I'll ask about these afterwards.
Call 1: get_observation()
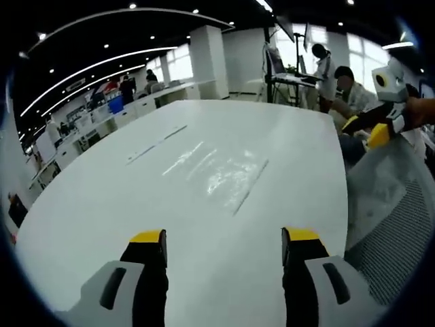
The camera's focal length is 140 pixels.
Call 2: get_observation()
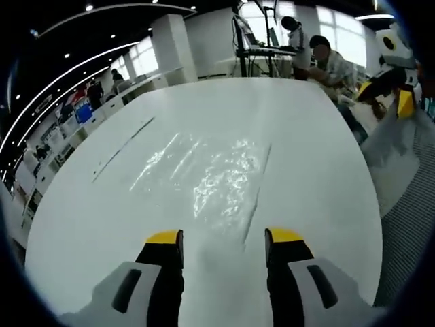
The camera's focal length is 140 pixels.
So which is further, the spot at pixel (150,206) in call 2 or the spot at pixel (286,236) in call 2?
The spot at pixel (150,206) in call 2.
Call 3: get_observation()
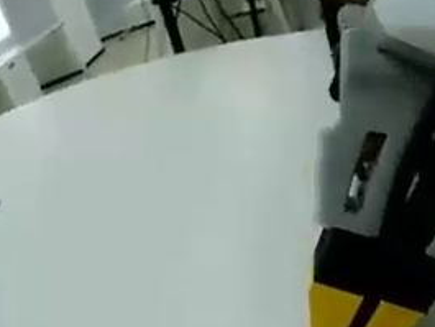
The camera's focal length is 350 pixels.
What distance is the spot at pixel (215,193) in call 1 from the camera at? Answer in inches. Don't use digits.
Thirteen inches.
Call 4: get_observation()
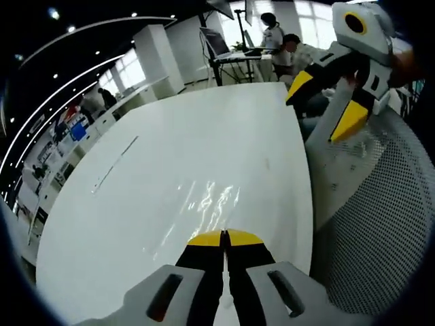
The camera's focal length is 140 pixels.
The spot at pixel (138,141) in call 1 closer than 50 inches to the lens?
Yep.
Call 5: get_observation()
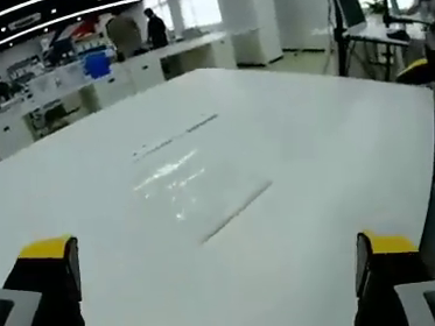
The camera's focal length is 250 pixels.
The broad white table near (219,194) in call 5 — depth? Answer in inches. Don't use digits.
Seventeen inches.
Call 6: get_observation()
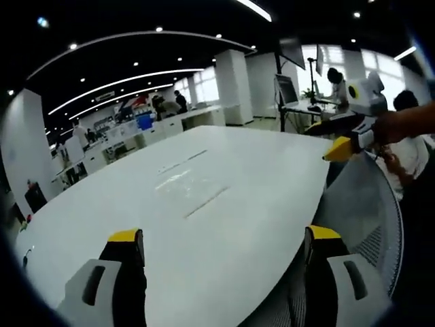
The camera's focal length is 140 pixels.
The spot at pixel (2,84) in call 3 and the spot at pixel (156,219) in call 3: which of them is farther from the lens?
The spot at pixel (2,84) in call 3.
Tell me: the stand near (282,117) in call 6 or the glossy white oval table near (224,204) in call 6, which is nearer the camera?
The glossy white oval table.
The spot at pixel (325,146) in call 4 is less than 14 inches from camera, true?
Yep.
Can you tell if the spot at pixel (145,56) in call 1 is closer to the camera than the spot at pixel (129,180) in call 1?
Nope.
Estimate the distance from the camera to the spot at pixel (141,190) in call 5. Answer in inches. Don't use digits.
Nineteen inches.
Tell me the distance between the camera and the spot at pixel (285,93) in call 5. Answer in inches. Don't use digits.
Thirty inches.
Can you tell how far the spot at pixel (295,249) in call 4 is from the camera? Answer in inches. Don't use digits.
Six inches.
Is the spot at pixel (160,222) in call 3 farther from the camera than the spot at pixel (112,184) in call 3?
Nope.
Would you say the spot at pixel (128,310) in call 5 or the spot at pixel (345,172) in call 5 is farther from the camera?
The spot at pixel (345,172) in call 5.
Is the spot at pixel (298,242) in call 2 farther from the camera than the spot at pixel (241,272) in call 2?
Nope.
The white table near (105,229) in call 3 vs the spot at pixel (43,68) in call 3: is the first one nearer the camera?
Yep.
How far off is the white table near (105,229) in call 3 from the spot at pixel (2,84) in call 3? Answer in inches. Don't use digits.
One hundred fifteen inches.
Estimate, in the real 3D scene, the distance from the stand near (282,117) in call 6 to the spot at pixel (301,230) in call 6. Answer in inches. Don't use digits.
Thirty-nine inches.
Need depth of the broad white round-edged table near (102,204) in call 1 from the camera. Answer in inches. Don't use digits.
Eleven inches.
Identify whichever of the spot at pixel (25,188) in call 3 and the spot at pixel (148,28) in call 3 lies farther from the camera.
The spot at pixel (148,28) in call 3.
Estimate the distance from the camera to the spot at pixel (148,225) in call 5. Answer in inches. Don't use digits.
Fifteen inches.
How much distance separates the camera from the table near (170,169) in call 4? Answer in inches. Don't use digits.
Thirteen inches.
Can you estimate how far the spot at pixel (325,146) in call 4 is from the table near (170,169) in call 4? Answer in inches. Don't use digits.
Thirteen inches.
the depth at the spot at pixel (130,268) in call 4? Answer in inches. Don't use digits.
Six inches.
